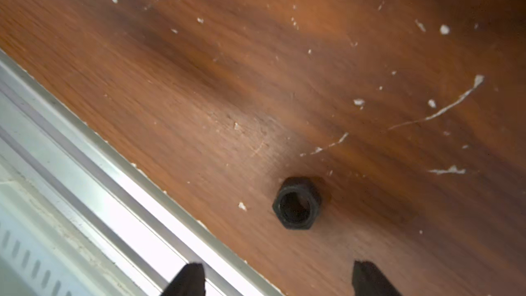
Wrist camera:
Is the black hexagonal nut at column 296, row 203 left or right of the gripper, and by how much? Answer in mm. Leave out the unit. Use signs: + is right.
9

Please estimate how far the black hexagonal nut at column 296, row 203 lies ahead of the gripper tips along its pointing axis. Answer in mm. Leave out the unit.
46

